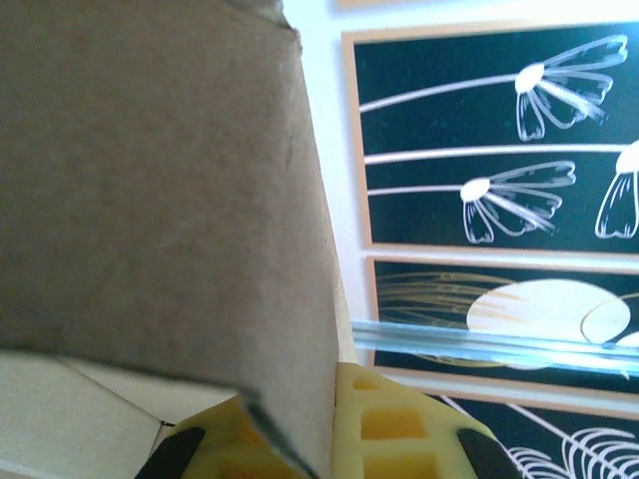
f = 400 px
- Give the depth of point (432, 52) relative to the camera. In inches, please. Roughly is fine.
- roughly 15 inches
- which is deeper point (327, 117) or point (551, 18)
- point (327, 117)
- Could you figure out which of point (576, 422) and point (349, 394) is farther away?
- point (576, 422)
